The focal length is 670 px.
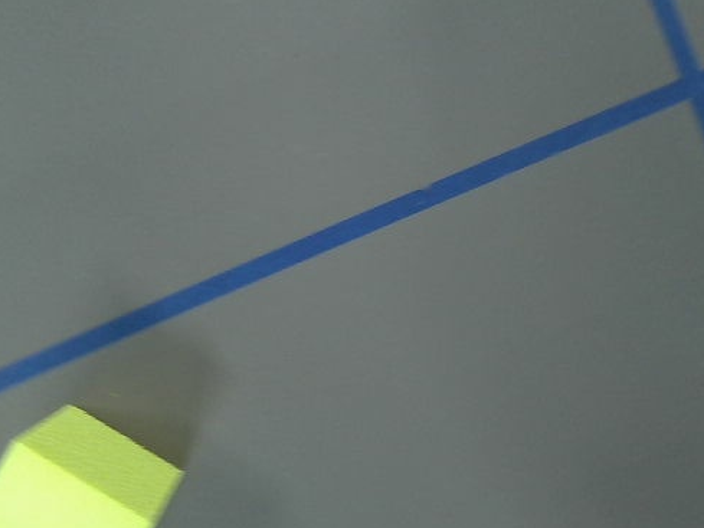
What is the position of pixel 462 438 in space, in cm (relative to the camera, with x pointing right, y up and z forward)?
(5.2, -8.2, 31.4)

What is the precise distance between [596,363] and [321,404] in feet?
0.425

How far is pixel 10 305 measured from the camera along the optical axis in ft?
0.985

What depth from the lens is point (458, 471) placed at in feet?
1.033

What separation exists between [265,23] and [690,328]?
24.0 centimetres

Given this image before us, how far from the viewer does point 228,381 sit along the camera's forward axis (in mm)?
307

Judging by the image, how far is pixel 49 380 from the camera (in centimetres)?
30.2

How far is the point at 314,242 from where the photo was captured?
30.7 centimetres

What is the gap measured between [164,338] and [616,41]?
24.7 centimetres

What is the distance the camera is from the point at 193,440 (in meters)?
0.307

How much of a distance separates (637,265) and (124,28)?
25.8 cm

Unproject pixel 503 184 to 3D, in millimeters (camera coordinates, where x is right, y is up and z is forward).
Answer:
(69, 36, 311)

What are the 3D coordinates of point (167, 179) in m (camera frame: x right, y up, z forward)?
(-0.084, 0.039, 0.303)

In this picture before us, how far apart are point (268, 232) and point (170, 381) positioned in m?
0.083

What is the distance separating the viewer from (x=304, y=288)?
1.010 ft

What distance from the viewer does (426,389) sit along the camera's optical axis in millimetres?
312

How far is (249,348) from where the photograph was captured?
0.307 metres

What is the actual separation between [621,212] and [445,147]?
0.283 feet
